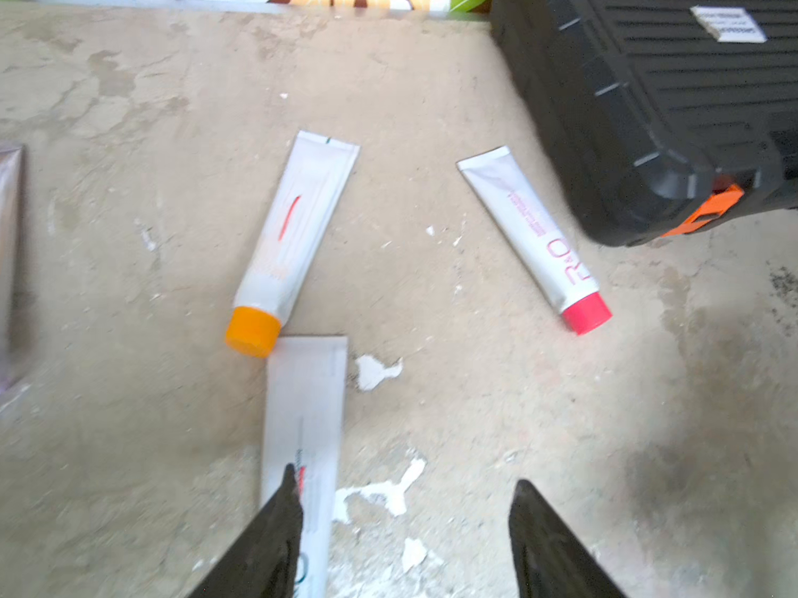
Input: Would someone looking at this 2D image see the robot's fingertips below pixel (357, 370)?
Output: yes
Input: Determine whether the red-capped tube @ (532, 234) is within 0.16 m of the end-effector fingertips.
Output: no
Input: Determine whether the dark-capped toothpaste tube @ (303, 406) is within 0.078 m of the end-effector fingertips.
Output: no
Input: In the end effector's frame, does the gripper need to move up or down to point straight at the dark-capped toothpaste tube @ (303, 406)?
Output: down
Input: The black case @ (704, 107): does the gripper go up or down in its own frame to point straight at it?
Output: up
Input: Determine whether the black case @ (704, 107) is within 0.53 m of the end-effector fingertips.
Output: yes
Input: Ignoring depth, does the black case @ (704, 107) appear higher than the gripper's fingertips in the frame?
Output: yes
